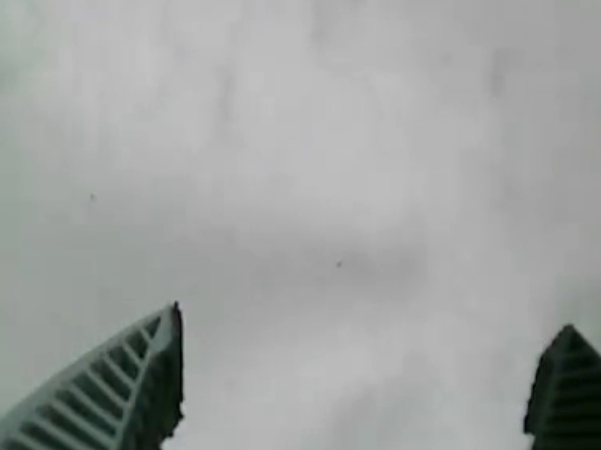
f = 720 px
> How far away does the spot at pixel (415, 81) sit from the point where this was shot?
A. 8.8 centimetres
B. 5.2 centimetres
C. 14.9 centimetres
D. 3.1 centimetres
C
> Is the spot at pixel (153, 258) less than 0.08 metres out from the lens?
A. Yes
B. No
B
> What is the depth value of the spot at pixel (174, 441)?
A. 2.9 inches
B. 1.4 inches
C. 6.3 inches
C
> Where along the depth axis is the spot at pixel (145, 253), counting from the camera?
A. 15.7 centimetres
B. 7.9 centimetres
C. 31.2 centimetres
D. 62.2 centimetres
A
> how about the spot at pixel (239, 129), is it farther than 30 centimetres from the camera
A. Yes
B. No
B
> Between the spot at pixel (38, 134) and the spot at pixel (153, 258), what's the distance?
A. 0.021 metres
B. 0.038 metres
B
